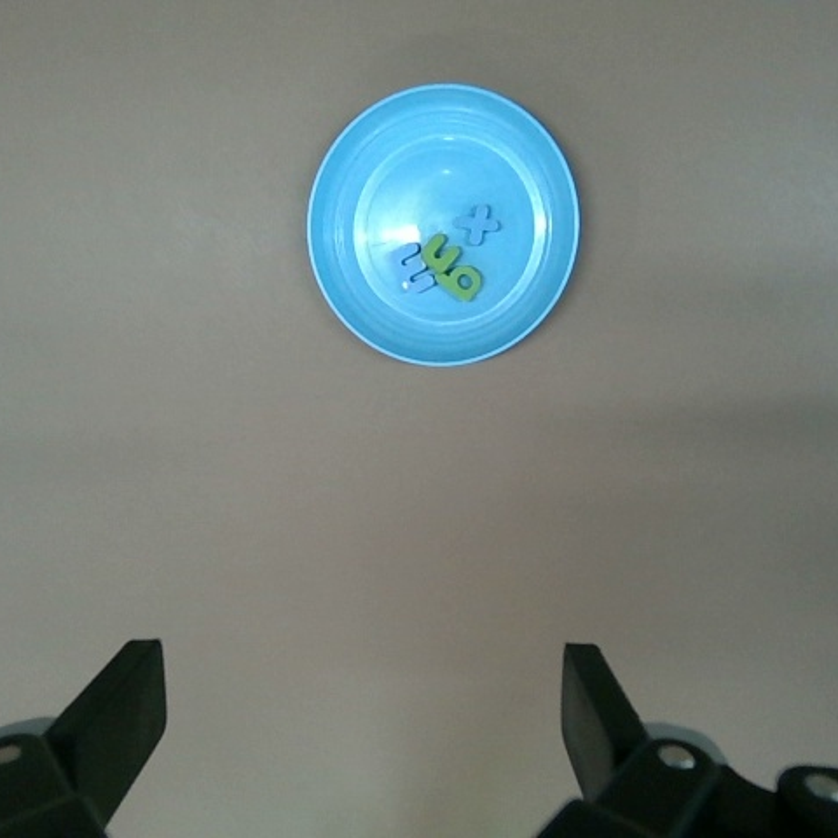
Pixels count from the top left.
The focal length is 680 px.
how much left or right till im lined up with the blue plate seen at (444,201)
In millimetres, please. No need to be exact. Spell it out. Right thirty-nine millimetres.
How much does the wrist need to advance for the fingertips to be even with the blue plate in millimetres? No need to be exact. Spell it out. Three hundred sixty-four millimetres.
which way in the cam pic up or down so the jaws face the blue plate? Up.
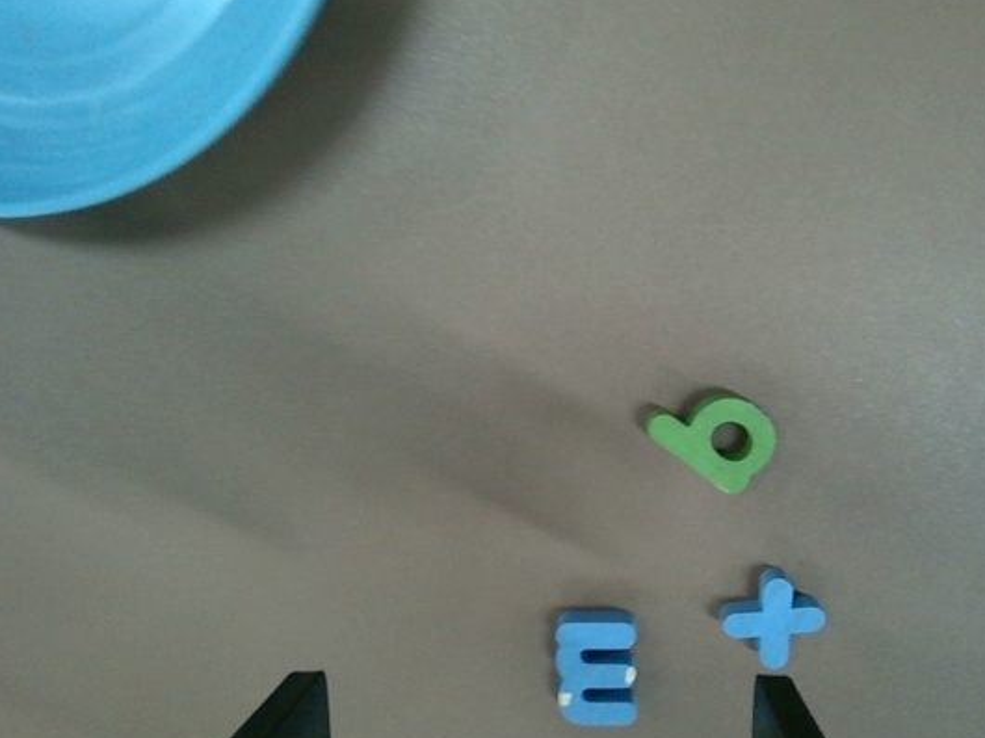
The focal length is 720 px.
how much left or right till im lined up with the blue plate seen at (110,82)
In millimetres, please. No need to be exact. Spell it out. Left one hundred seven millimetres.
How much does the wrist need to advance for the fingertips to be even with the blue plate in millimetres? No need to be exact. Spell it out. Twenty-six millimetres.
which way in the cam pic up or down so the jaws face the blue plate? Up.
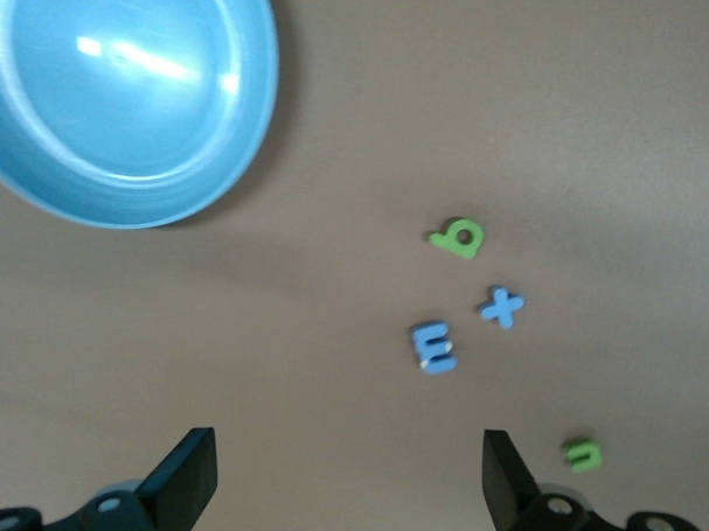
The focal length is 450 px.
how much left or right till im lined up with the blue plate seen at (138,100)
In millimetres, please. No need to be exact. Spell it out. Left one hundred thirty-six millimetres.
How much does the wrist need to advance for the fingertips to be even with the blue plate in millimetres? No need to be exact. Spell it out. One hundred twenty-five millimetres.
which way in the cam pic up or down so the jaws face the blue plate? Up.
